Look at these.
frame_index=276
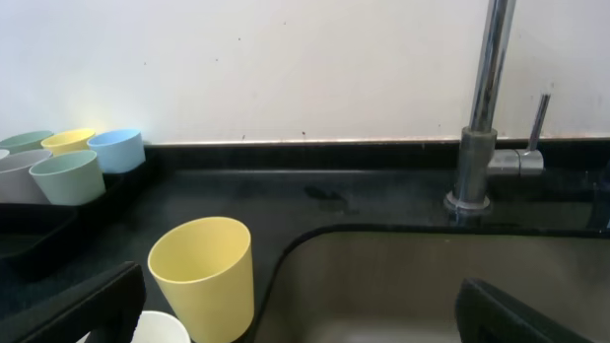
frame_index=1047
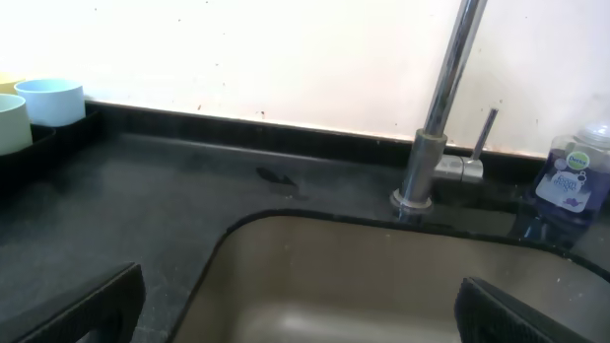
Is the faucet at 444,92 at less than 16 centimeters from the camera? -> No.
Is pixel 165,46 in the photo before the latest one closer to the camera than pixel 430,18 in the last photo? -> No.
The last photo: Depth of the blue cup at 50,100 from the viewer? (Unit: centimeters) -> 41.1 centimeters.
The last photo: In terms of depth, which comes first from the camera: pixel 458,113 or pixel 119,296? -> Pixel 119,296.
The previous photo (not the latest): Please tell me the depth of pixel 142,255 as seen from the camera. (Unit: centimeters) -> 36.6 centimeters.
